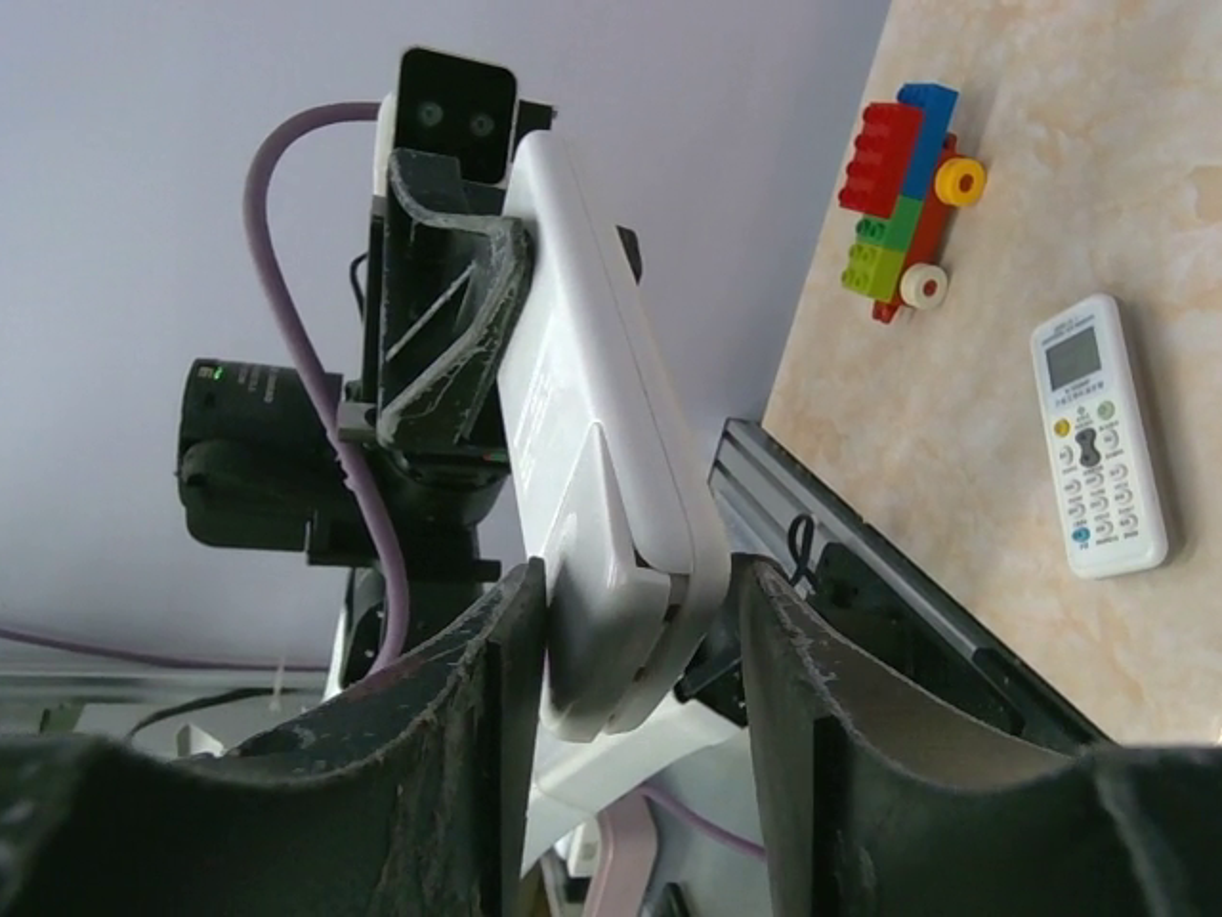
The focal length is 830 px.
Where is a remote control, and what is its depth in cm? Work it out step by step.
Pixel: (1114, 524)
Endpoints: (1069, 308), (1122, 572)
Apparent size = √((1122 − 1069)² + (572 − 308)²) = 269 px
Real size ≈ 12.9 cm
Distance = focal length × real size / apparent size = 830 × 12.9 / 269 = 39.8 cm
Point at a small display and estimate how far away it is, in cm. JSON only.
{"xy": [1074, 354], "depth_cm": 39.7}
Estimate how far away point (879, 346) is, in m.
0.58
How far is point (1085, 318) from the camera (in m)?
0.39
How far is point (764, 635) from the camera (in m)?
0.11
